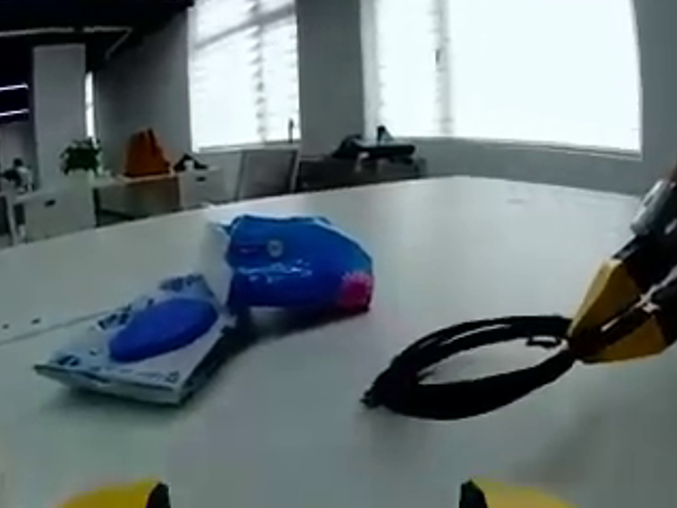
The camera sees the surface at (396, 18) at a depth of 2.57 metres.
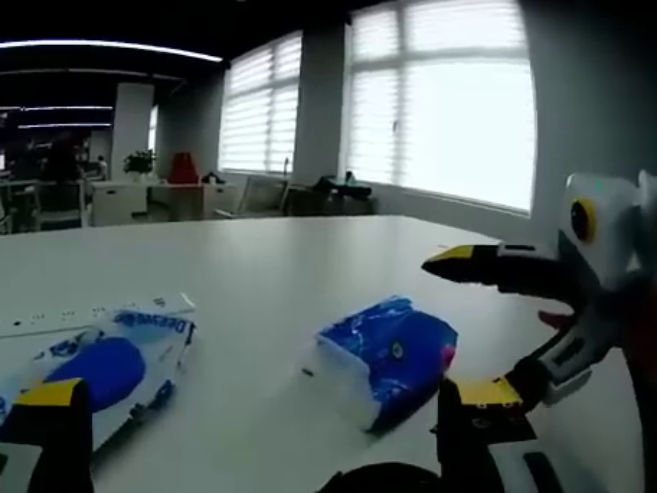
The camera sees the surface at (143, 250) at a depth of 0.58 metres.
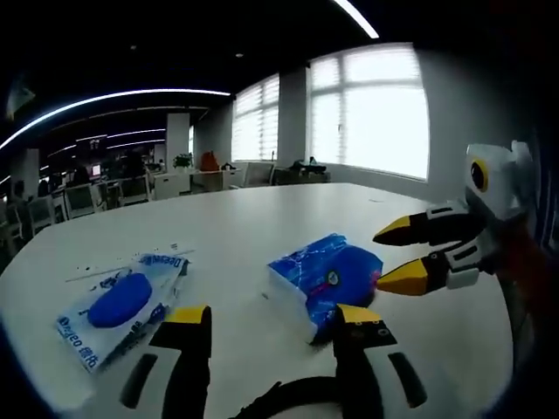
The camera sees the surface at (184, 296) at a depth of 0.21 metres.
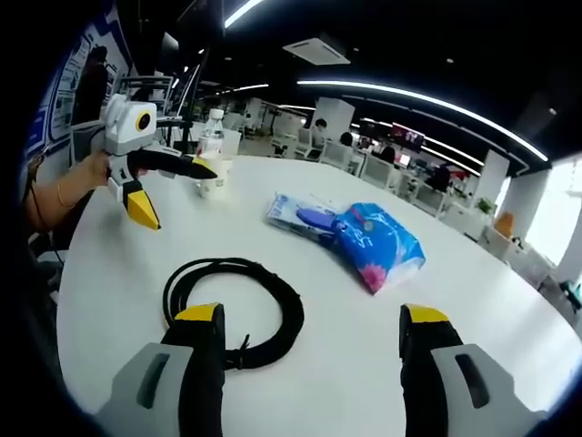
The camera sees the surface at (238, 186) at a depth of 0.47 metres.
